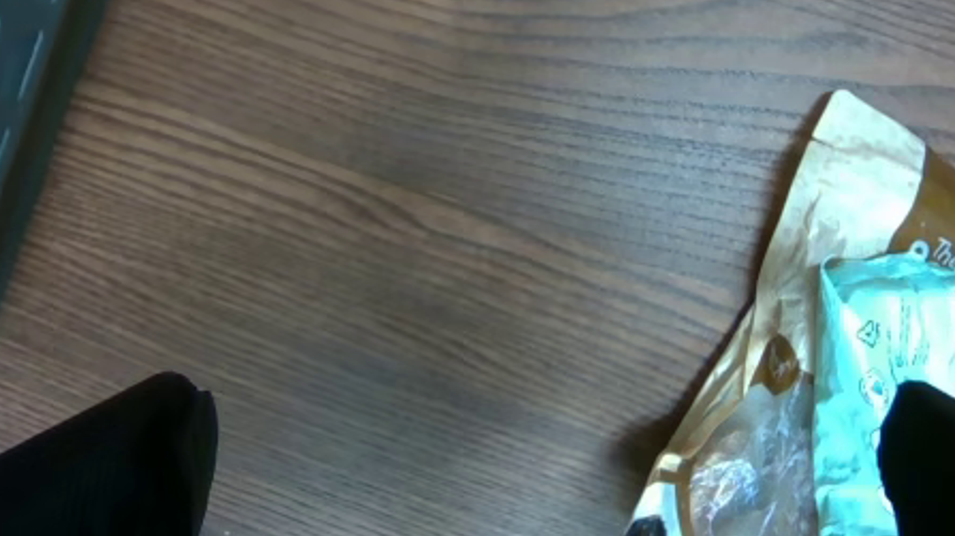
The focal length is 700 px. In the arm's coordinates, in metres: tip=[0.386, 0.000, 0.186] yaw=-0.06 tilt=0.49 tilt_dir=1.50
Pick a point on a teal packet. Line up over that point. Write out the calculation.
Teal packet: pixel (913, 317)
Going straight down, the gripper lands at: (529, 267)
Offset right in the image ≈ 0.132 m
Offset up in the image ≈ -0.011 m
Image right, in the arm's axes = (cos(yaw), sin(yaw)) = (cos(-0.06), sin(-0.06)) = (0.998, -0.060)
Image up, in the arm's axes = (-sin(yaw), cos(yaw)) = (0.060, 0.998)
Move = offset right * image right + offset up * image up = 0.132 * (0.998, -0.060) + (-0.011) * (0.060, 0.998) = (0.131, -0.019) m
Goal = tip + move = (0.386, 0.000) + (0.131, -0.019) = (0.517, -0.019) m
Length of the move = sqrt(0.131^2 + (-0.019)^2) = 0.132 m
Lined up before the move (within 0.02 m)? 0.132 >= 0.02, so no
